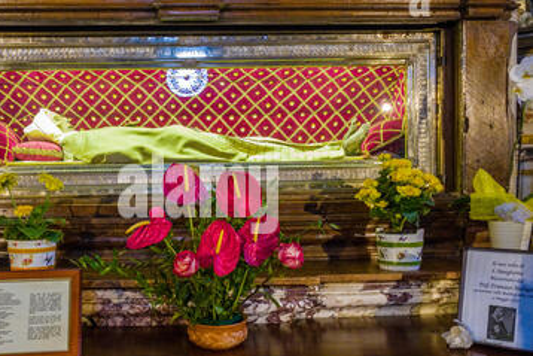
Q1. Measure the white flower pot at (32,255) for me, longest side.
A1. Looks like 0.15 m.

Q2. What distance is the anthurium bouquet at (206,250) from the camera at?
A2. Estimated at 1.68 m.

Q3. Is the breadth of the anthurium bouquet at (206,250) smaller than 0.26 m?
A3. no

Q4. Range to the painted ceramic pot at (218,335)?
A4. 1.80 m or so.

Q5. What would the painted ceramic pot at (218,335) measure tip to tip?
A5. Roughly 0.17 m at its longest.

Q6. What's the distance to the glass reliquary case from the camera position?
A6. Estimated at 2.73 m.

